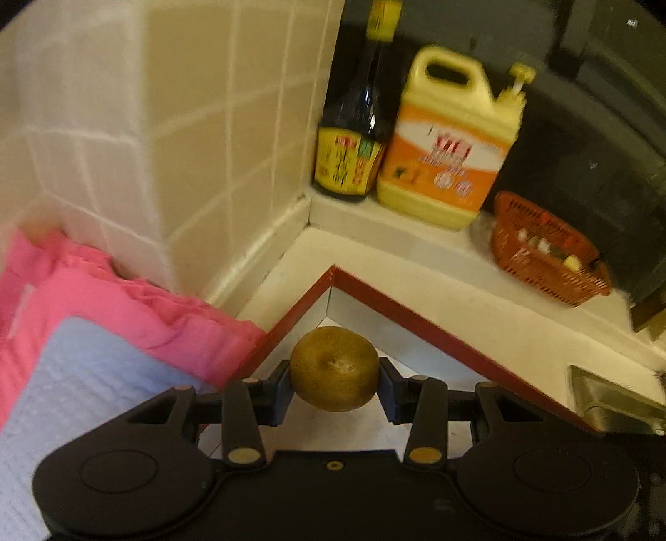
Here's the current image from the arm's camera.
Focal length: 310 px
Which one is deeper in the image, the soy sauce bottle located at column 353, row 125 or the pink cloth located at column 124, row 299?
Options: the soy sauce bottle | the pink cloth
the soy sauce bottle
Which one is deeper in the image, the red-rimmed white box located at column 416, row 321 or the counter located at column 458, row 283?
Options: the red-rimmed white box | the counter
the counter
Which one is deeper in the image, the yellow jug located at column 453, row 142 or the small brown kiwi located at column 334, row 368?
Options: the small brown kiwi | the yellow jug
the yellow jug
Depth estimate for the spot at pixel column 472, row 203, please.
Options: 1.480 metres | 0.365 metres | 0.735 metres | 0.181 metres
0.365 metres
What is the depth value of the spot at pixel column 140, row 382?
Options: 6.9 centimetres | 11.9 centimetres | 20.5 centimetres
20.5 centimetres
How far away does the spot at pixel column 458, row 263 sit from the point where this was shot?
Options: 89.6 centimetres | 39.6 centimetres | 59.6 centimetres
39.6 centimetres
